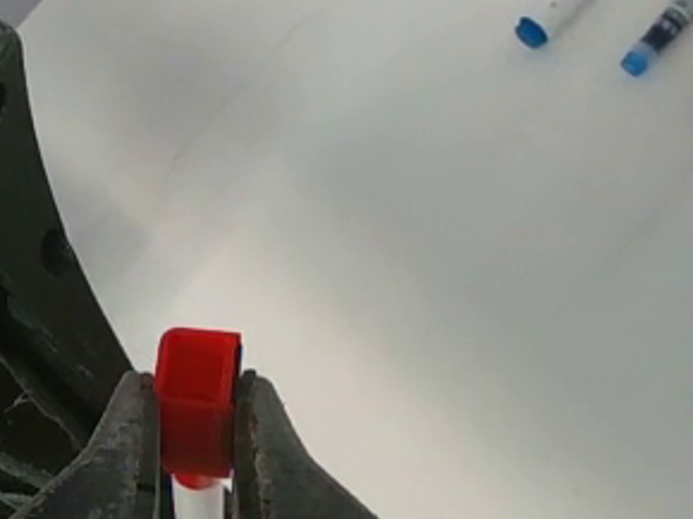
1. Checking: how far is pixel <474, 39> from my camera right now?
The depth is 43.1 cm.
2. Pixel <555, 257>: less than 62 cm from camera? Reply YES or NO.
YES
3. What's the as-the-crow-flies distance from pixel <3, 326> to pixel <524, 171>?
It's about 27.7 cm.
